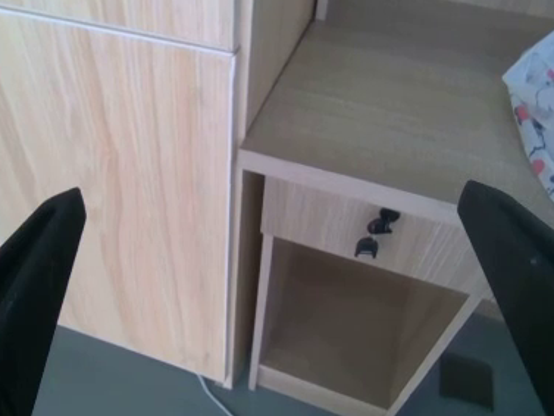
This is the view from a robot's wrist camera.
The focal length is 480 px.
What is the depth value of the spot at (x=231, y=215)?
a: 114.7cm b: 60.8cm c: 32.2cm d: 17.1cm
b: 60.8cm

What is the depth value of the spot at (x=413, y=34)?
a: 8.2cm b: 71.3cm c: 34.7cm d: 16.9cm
b: 71.3cm

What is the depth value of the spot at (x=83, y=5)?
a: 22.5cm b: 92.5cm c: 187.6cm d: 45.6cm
d: 45.6cm

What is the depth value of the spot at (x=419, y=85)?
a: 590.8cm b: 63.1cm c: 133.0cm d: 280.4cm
b: 63.1cm

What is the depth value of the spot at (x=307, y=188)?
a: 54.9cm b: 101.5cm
a: 54.9cm

